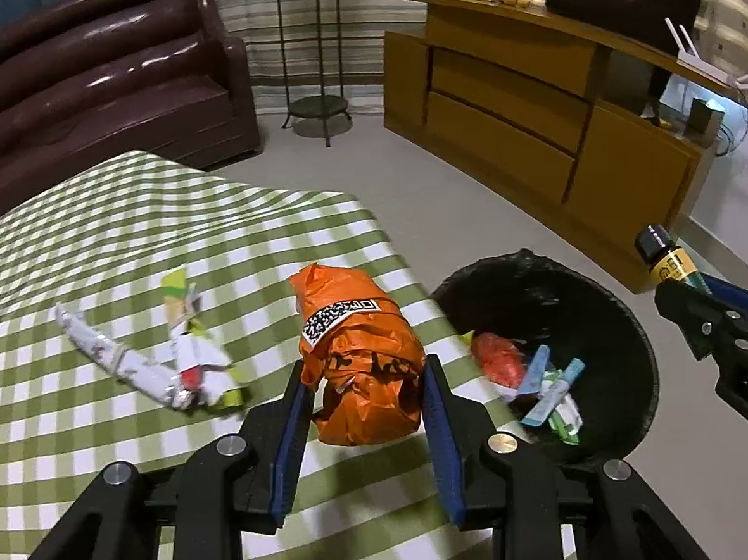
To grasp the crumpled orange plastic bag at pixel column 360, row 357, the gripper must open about 3.2 cm.
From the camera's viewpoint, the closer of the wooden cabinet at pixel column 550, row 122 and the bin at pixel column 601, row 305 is the bin.
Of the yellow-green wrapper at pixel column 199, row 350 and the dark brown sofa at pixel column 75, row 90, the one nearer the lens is the yellow-green wrapper.
